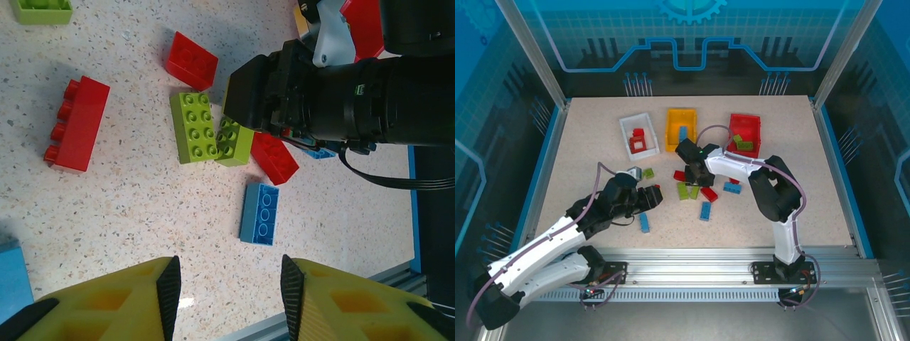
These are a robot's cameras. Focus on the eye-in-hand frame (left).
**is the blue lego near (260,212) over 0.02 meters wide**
Yep

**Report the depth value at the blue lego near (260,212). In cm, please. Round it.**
30 centimeters

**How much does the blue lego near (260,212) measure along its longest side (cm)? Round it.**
7 centimeters

